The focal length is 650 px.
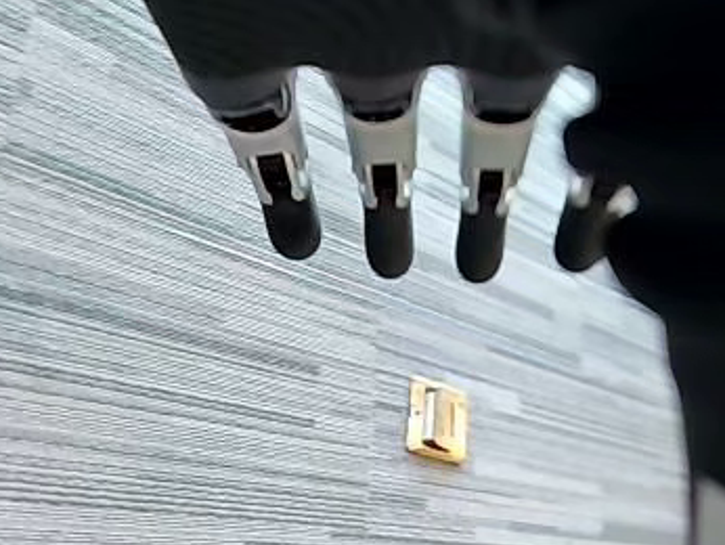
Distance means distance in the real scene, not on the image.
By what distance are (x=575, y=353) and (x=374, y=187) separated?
0.977m

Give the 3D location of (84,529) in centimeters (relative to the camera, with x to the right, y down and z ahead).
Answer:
(-24.9, 23.6, 62.9)

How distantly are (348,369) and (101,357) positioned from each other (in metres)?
0.270

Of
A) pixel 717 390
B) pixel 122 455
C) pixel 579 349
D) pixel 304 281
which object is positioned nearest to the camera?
pixel 717 390

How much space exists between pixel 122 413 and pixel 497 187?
60.4 cm

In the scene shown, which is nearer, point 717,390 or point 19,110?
point 717,390

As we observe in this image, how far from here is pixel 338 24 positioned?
8.4 centimetres

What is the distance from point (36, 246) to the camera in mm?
680

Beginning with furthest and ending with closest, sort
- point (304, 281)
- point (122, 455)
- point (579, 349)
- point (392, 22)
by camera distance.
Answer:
point (579, 349) > point (304, 281) > point (122, 455) > point (392, 22)

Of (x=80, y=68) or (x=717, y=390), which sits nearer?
(x=717, y=390)

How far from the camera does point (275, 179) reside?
155 mm

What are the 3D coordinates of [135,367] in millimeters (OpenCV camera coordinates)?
(-218, 98, 693)

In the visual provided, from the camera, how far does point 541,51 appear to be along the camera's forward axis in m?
0.071

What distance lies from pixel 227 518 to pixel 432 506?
27.4cm

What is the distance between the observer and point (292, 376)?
781mm

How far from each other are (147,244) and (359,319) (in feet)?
0.830

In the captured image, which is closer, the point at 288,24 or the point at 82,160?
the point at 288,24

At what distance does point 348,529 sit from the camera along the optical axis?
2.513 ft

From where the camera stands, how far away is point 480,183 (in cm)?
15.2

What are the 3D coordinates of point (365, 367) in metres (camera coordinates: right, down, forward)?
(0.003, 0.122, 0.838)

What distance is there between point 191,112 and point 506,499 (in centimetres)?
64.0

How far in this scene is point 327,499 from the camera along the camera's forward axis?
0.763m

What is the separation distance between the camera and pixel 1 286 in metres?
0.654
